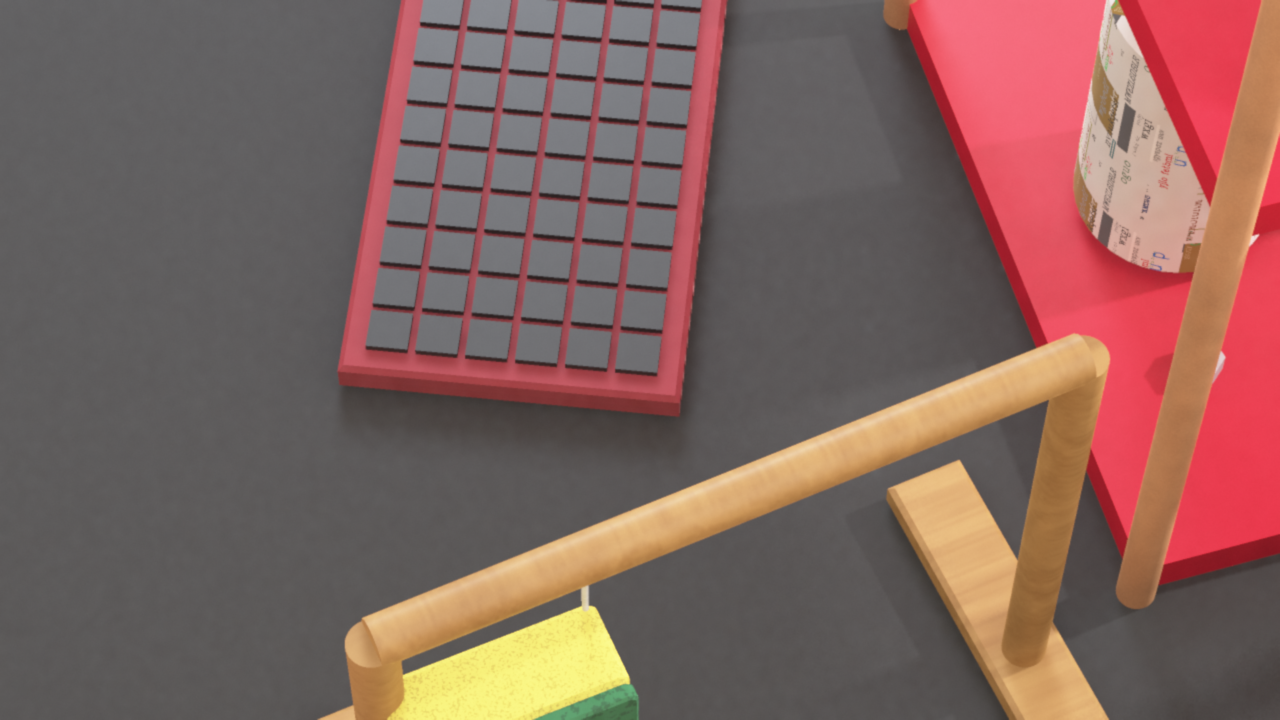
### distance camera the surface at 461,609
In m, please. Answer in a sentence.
I'd say 1.11 metres.

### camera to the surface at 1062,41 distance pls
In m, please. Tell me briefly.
Around 1.47 metres.

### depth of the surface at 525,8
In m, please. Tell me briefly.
Somewhere near 1.48 metres.

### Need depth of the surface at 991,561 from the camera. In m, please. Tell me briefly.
Roughly 1.36 metres.

